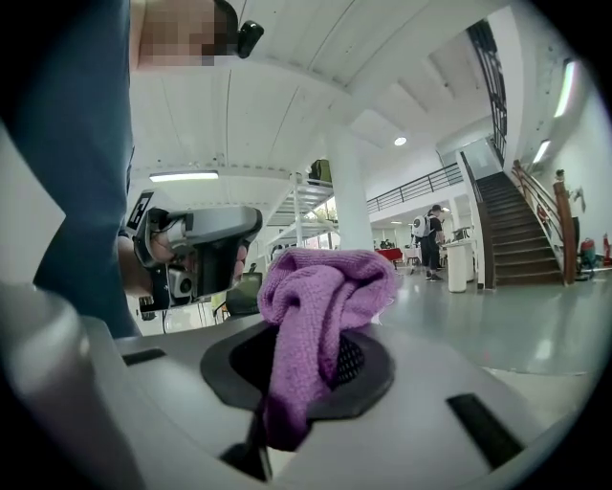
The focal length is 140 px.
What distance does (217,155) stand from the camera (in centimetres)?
202.9

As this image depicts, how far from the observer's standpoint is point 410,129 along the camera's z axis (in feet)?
15.230

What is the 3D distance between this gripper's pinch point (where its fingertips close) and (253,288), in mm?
1886

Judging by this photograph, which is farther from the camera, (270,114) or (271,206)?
(271,206)

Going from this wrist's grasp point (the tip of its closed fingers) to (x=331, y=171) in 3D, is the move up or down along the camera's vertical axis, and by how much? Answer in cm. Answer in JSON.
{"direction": "up", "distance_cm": 83.9}

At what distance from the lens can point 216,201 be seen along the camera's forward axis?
12.741ft

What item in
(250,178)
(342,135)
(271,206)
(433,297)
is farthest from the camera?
(271,206)

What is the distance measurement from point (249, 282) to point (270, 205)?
3392 millimetres

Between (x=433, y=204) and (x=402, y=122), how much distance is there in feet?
12.356

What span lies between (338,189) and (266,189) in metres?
2.738

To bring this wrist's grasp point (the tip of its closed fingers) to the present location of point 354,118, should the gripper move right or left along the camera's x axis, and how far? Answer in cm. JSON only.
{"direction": "right", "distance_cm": 59.6}

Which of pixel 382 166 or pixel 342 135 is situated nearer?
pixel 342 135

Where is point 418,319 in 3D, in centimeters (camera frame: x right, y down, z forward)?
(128.2, 88.0, 126.8)

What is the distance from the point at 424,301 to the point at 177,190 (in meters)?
5.498

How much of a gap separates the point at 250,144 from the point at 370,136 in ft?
20.409

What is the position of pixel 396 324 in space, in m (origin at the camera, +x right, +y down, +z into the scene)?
(0.993, 0.907, 1.286)

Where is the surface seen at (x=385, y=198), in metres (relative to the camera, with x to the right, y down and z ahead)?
(4.397, -2.321, 7.085)

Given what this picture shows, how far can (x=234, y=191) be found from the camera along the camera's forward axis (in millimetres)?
3512

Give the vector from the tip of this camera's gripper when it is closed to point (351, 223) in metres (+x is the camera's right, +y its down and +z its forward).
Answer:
(0.456, -0.225, 1.243)

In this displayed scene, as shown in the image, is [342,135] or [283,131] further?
[283,131]

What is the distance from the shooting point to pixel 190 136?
4.822ft

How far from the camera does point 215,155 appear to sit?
2025 millimetres

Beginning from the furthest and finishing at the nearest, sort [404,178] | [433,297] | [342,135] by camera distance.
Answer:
[404,178], [433,297], [342,135]

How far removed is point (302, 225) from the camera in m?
1.428

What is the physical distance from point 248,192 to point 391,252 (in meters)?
4.643

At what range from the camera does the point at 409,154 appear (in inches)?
214.66

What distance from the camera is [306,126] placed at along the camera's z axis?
175.5 cm
